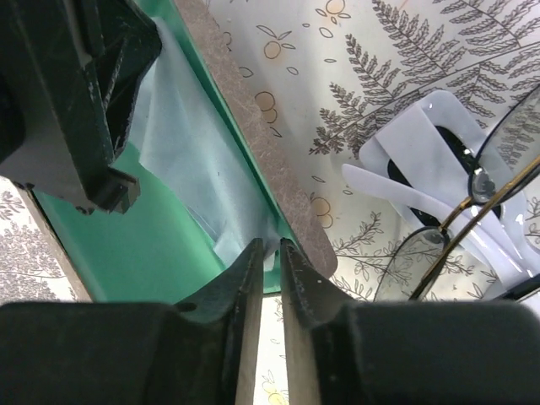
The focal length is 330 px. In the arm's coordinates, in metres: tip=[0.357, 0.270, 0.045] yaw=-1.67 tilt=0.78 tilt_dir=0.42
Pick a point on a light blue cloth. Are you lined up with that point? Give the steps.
Light blue cloth: at (231, 200)
Going straight down, the gripper lands at: (273, 246)
Offset right in the image ~ -0.016 m
Offset up in the image ~ 0.022 m
Image right, in the arm's axes = (cos(yaw), sin(yaw)) = (cos(-1.67), sin(-1.67)) = (-0.099, -0.995)
Image up, in the arm's axes = (-sin(yaw), cos(yaw)) = (0.995, -0.099)
Move = offset right * image right + offset up * image up = -0.016 * (-0.099, -0.995) + 0.022 * (0.995, -0.099) = (0.023, 0.014) m
Target = tip + move = (0.357, 0.270) + (0.023, 0.014) = (0.380, 0.284) m
Length of the move = sqrt(0.023**2 + 0.014**2) = 0.027 m
Lined up (within 0.02 m)? 0.027 >= 0.02, so no
